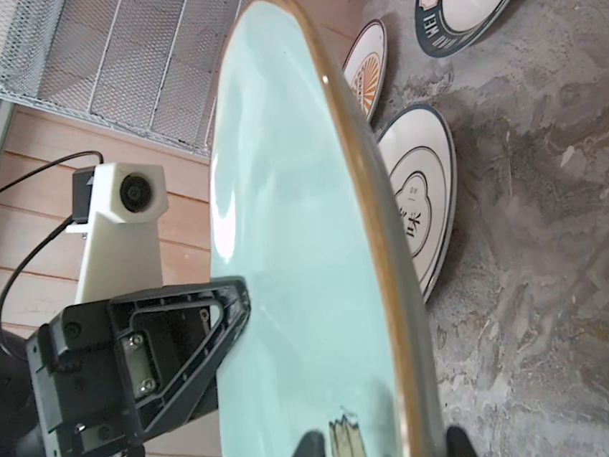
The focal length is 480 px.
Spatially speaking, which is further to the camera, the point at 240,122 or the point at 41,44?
the point at 41,44

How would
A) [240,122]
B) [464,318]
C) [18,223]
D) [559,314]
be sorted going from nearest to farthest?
[240,122], [559,314], [464,318], [18,223]

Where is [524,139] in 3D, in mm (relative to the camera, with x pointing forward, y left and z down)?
(301, -149, -56)

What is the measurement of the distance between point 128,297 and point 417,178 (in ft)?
0.875

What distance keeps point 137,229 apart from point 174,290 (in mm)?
66

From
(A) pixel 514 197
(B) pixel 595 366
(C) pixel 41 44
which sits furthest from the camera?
(C) pixel 41 44

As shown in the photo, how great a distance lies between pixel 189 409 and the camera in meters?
0.253

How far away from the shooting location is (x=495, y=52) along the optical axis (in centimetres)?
35.4

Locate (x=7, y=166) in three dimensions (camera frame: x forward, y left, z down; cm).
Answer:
(69.5, 37.7, -8.1)

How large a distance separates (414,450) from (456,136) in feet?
1.158

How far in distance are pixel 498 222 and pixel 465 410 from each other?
11.8 centimetres

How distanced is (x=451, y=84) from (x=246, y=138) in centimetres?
29.2

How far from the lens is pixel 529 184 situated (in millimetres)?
289

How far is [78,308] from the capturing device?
253 mm

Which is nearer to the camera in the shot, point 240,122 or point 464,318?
point 240,122

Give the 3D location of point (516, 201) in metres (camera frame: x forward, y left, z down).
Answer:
(0.298, -0.141, -0.017)

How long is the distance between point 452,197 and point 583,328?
126 mm

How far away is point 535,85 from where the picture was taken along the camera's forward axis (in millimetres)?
300

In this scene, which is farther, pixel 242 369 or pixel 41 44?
pixel 41 44

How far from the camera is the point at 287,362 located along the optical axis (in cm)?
17.8

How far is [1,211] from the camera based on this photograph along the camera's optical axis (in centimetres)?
70.0

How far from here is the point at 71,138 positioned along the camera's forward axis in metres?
0.711

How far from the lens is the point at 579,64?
26.3cm
